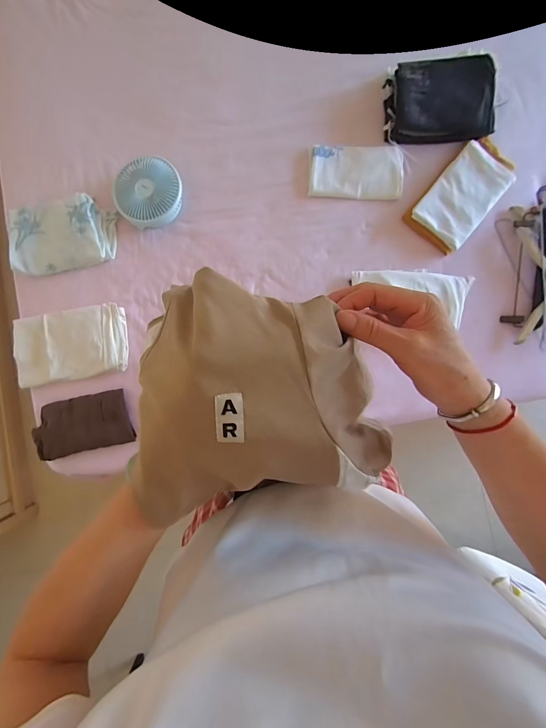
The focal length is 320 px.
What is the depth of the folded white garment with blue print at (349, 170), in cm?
86.6
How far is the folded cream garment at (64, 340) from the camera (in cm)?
87.1
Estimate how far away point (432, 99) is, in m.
0.802
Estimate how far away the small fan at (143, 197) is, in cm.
87.7
